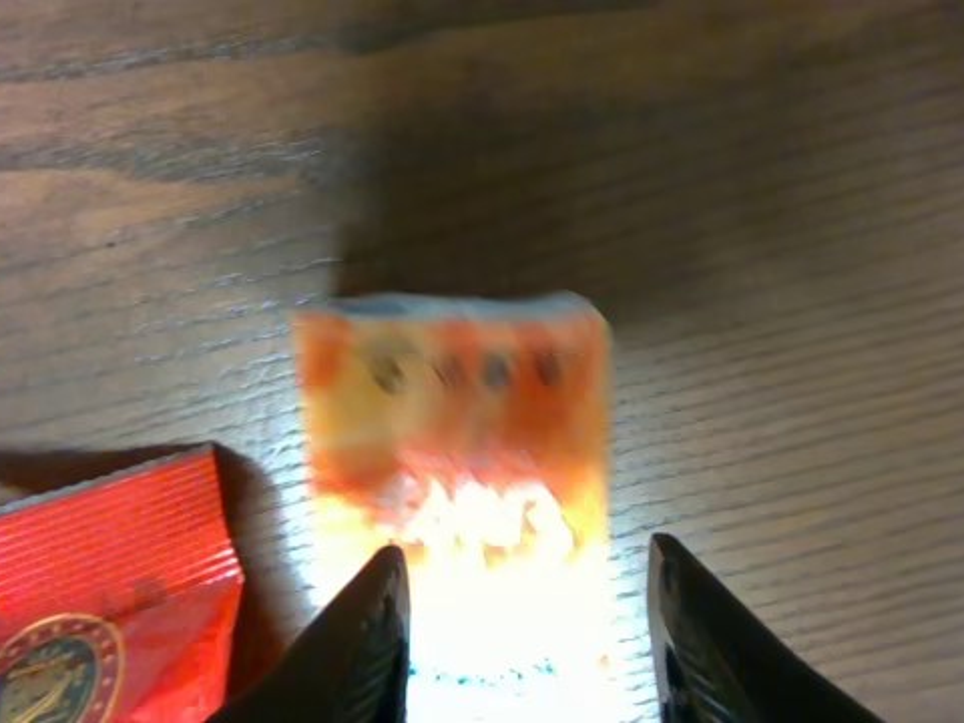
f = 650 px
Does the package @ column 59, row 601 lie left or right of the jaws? left
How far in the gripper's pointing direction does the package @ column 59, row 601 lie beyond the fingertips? roughly 0.017 m
